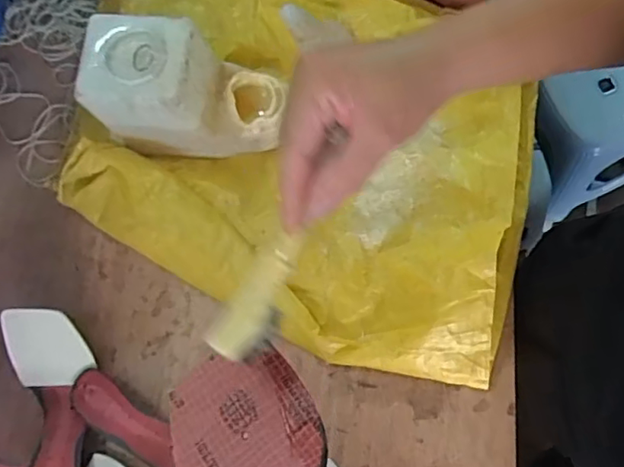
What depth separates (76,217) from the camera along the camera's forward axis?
2.471 ft

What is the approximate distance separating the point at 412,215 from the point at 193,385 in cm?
37.2

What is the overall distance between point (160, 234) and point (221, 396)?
1.238ft

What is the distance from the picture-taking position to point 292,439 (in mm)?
319

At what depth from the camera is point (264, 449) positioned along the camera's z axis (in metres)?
0.320

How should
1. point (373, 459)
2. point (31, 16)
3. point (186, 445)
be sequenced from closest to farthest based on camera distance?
point (186, 445) → point (373, 459) → point (31, 16)

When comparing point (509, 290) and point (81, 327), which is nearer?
point (509, 290)

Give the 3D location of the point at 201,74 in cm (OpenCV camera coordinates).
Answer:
(-11.2, -16.6, 65.8)

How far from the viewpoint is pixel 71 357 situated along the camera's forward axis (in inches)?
26.48

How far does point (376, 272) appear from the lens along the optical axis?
25.52 inches

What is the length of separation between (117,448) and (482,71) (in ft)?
1.834

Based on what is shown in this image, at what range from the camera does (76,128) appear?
2.605ft

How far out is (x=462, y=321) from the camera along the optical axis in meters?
0.572

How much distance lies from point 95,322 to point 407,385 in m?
0.377

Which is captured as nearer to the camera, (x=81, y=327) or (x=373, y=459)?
(x=373, y=459)

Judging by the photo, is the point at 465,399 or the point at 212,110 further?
the point at 212,110

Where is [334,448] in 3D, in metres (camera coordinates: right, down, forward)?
(0.025, 0.239, 0.606)

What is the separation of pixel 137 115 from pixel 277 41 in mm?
197

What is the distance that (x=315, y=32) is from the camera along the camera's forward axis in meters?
0.637

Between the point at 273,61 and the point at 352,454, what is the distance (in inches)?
19.09

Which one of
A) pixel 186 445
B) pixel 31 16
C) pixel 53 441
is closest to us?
pixel 186 445

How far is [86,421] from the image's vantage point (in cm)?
65.5

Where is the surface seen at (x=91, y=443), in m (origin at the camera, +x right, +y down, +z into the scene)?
(-0.247, 0.243, 0.675)
